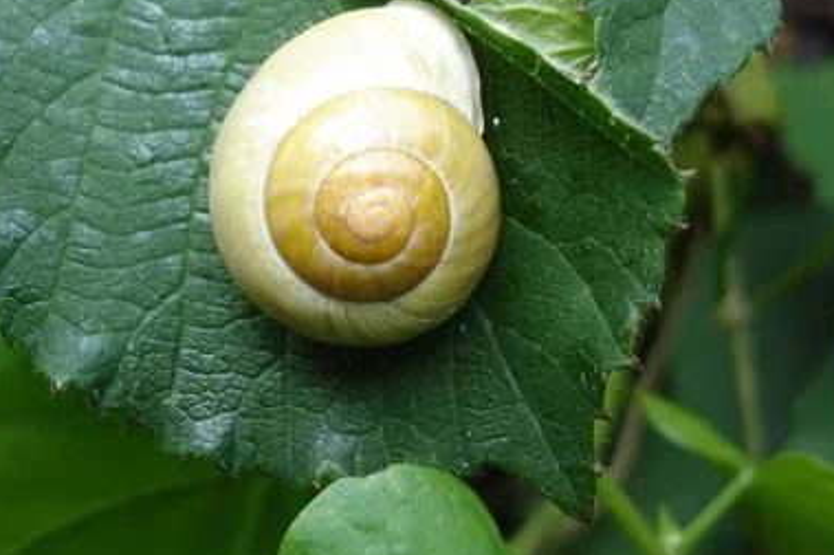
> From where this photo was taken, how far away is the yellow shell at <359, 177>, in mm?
125
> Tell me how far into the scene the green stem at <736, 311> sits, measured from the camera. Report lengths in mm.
170
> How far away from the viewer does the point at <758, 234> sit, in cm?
18.8
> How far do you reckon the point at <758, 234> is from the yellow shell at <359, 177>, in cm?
7.4
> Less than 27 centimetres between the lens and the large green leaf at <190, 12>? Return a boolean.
True
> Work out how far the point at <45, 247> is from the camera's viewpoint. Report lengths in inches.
5.0
